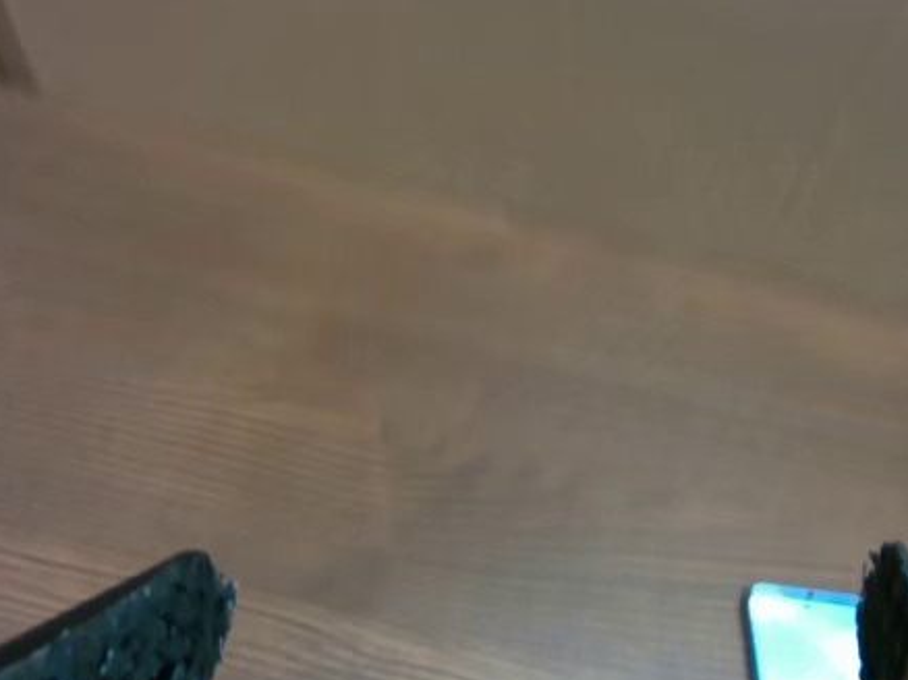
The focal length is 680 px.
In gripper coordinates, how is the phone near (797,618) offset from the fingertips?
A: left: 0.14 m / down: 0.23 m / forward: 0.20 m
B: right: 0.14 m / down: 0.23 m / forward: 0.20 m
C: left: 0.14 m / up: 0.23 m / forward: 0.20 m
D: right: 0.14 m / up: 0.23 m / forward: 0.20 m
B

